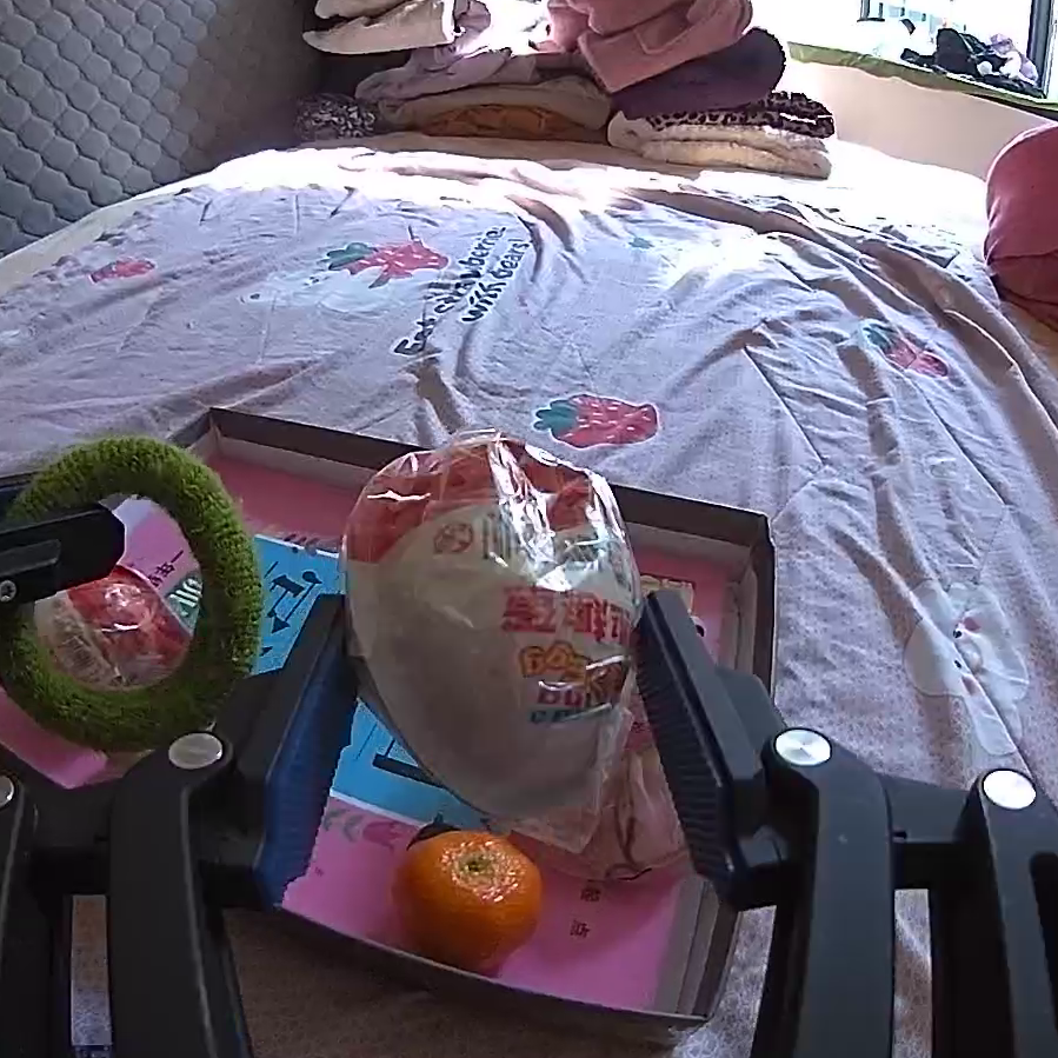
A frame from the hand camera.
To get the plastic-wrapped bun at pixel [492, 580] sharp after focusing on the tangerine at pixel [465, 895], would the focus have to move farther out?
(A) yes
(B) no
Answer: B
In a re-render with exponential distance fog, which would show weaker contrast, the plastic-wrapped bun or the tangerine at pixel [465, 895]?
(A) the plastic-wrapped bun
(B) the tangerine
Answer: B
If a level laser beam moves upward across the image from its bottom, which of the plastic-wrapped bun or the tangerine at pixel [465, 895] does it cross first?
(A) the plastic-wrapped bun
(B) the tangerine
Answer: B
